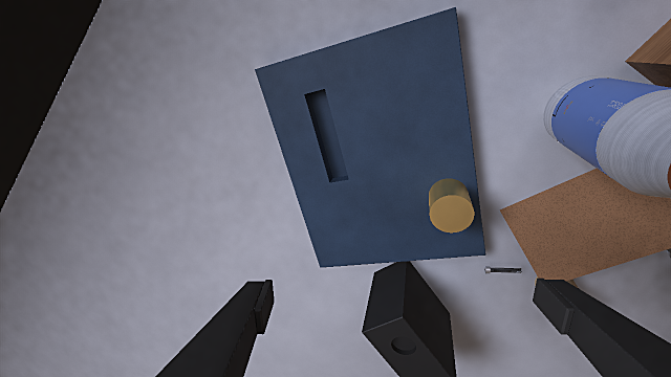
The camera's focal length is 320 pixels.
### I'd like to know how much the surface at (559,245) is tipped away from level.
27°

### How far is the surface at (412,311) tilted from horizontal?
90°

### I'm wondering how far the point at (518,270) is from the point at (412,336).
104mm

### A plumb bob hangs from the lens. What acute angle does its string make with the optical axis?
27°

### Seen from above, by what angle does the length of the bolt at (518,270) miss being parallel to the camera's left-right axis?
8°

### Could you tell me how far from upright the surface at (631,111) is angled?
1°

